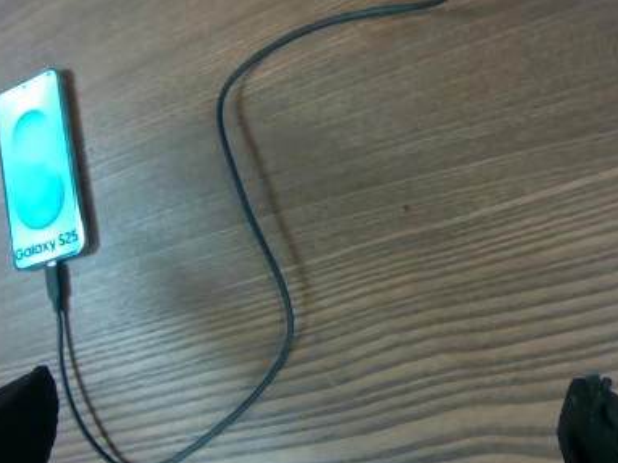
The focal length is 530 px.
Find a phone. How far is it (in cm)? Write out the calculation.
Location: (33, 128)
Endpoints: (26, 81), (51, 260)
Size in pixels = √((51 - 26)² + (260 - 81)²) = 181 px
Actual size ≈ 14.4 cm
Depth = focal length · actual size / size in pixels = 530 · 14.4 / 181 = 42.2 cm
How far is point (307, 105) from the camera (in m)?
0.335
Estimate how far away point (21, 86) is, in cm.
41.0
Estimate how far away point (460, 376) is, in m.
0.287
